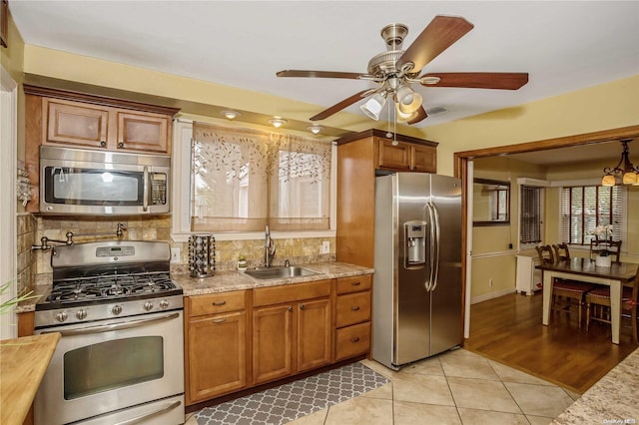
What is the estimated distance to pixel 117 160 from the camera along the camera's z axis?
2318 mm

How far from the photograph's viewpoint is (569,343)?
3.66m

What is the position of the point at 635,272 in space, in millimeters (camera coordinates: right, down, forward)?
(3990, 763, 4098)

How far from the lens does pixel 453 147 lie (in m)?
3.73

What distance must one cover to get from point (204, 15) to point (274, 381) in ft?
8.81

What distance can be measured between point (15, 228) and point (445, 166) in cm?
380

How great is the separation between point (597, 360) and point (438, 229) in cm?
206

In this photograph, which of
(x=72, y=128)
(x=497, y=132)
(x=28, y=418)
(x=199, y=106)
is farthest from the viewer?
(x=497, y=132)

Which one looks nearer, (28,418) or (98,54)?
(28,418)

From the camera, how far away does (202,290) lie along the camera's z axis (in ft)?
7.63

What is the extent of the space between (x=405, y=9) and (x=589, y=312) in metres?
4.56

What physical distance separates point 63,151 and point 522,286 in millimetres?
6762

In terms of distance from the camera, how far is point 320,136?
365 cm

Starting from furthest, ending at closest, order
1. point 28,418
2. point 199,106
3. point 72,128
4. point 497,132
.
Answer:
point 497,132, point 199,106, point 72,128, point 28,418

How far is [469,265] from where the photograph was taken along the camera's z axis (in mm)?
3785

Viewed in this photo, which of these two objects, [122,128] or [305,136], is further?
[305,136]

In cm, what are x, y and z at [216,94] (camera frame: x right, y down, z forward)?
(-86, -99, 270)

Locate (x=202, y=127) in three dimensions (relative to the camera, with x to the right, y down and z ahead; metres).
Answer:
(-1.06, -0.77, 2.94)

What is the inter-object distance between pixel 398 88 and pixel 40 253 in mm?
2679

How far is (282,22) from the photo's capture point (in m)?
1.86

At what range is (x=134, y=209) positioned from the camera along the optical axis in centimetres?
238

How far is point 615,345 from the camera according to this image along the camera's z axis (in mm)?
3623

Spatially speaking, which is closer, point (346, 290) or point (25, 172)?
point (25, 172)
